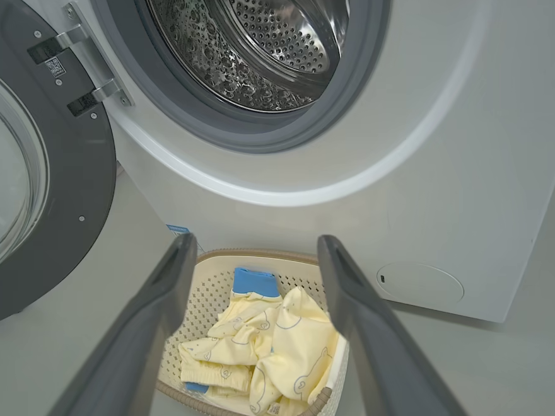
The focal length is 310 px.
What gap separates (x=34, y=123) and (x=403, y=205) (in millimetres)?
423

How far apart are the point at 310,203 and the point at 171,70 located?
0.850 feet

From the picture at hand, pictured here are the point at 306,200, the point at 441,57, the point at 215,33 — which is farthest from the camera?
the point at 215,33

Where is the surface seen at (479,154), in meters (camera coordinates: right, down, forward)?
(0.165, -0.044, 0.272)

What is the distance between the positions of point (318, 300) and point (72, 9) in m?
0.489

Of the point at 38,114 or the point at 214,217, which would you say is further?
the point at 214,217

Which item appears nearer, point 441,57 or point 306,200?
point 441,57

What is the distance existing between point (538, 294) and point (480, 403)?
186 mm

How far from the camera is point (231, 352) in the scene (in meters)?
0.405

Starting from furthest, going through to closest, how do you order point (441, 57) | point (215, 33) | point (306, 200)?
point (215, 33) → point (306, 200) → point (441, 57)

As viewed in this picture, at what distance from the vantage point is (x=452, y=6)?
223 millimetres

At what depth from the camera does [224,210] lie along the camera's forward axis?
1.551ft

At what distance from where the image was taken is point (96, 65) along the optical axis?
36.6 cm

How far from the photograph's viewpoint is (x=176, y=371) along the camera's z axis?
17.32 inches

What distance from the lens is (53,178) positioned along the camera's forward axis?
14.09 inches

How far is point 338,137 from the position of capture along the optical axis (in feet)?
1.091

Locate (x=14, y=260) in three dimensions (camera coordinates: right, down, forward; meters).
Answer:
(-0.347, 0.070, 0.367)

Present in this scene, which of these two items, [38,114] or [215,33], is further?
[215,33]

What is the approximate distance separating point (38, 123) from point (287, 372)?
405 mm

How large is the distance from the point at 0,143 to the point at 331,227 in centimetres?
41.1

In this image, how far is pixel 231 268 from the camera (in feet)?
1.640

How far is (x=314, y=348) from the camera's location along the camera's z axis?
0.356 metres

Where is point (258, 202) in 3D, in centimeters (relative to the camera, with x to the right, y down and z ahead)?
(-2.8, -0.8, 42.7)
